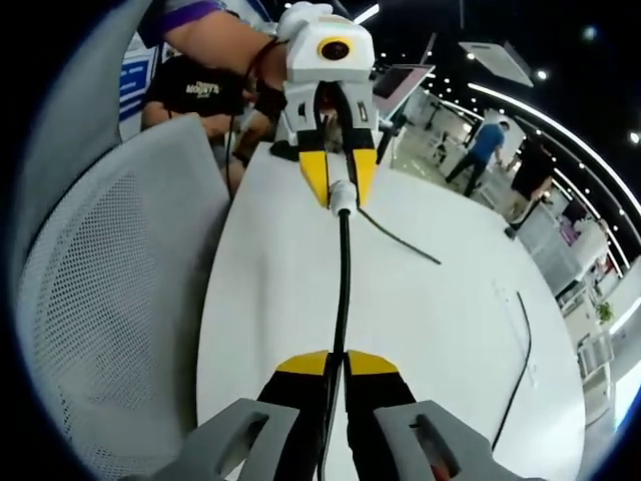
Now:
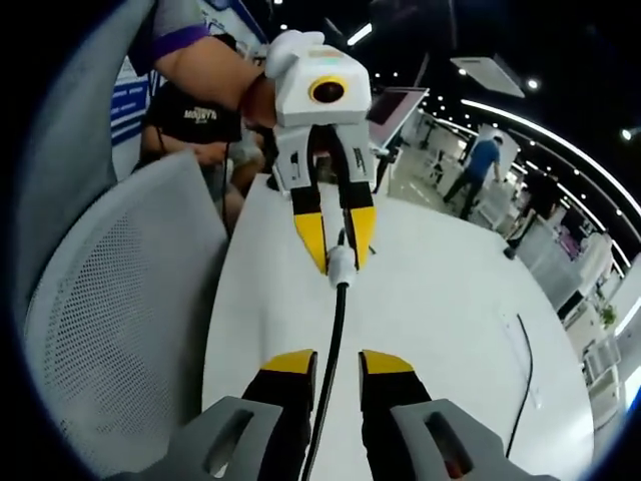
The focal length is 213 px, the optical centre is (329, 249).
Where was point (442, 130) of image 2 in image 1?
[447, 112]
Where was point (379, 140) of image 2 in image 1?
[383, 113]
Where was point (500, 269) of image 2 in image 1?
[499, 247]
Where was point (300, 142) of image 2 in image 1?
[308, 95]
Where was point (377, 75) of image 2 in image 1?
[382, 55]
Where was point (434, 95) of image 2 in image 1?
[440, 77]
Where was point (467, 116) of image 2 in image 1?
[473, 100]
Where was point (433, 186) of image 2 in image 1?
[435, 166]
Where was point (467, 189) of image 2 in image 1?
[470, 171]
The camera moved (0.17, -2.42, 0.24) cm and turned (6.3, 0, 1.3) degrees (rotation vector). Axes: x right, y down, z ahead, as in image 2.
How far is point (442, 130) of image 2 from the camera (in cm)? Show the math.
Match in image 1: (447, 112)
Lens distortion: too large to triangulate
Estimated depth ~ 430.0 cm
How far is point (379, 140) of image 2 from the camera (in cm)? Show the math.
Match in image 1: (383, 113)
Lens distortion: too large to triangulate
Estimated depth ~ 56.6 cm
